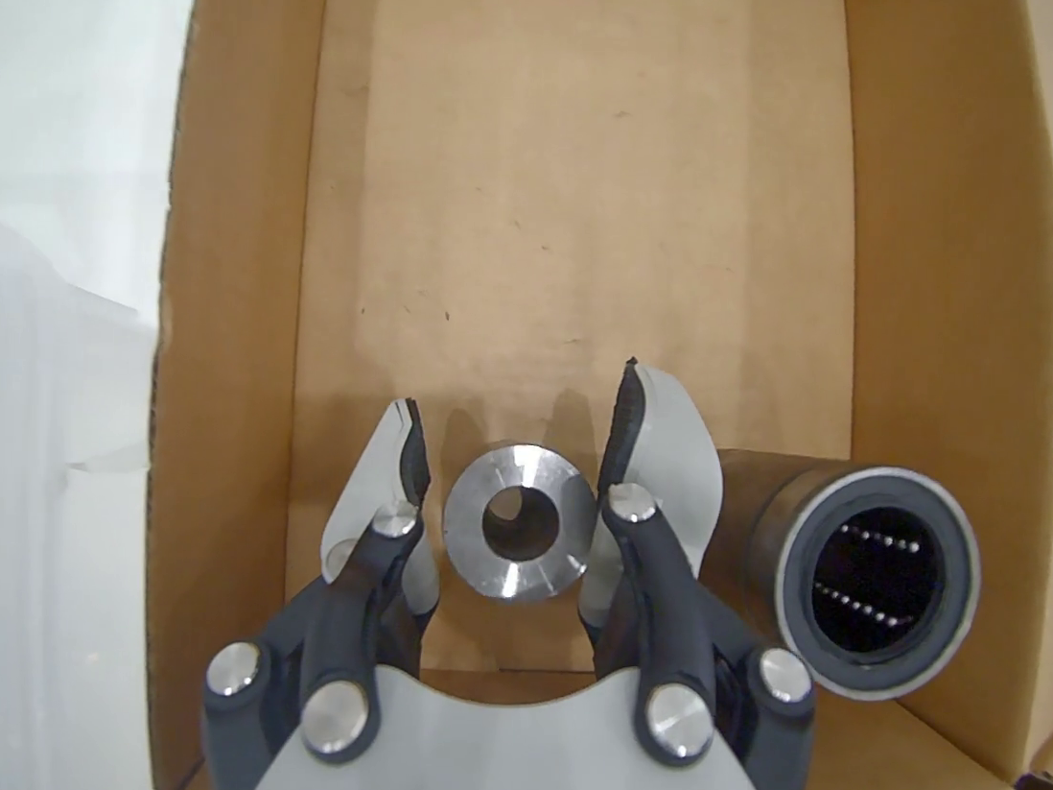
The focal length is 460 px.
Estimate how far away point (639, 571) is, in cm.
7.9
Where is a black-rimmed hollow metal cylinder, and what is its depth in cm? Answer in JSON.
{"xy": [856, 562], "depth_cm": 11.0}
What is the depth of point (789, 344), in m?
0.165
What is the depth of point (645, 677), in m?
0.062
